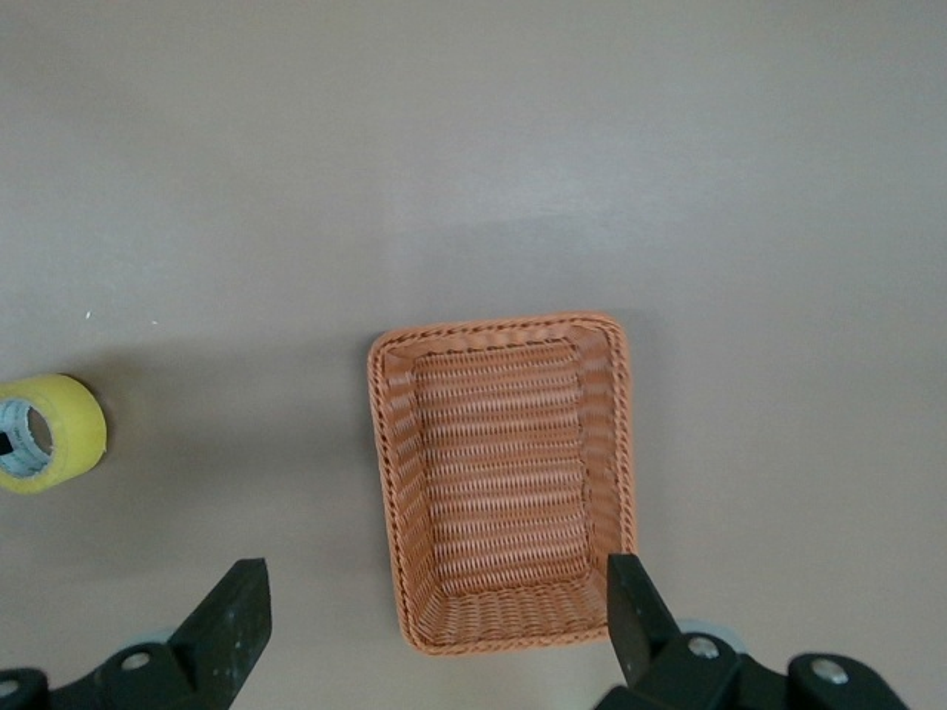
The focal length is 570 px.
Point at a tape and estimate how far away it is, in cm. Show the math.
Position in the image: (51, 417)
Endpoints: (53, 374), (53, 484)
Size in the image = 484 - 374 = 110 px
Physical size ≈ 11.0 cm
Distance from the camera = focal length × physical size / size in the image = 570 × 11.0 / 110 = 57.0 cm
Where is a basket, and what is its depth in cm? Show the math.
Position in the image: (500, 414)
Endpoints: (494, 319), (524, 646)
Size in the image = √((524 - 494)² + (646 - 319)²) = 328 px
Physical size ≈ 34.0 cm
Distance from the camera = focal length × physical size / size in the image = 570 × 34.0 / 328 = 59.1 cm
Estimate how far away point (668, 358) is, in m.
0.601
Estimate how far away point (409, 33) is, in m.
0.549
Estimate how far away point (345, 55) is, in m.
0.552
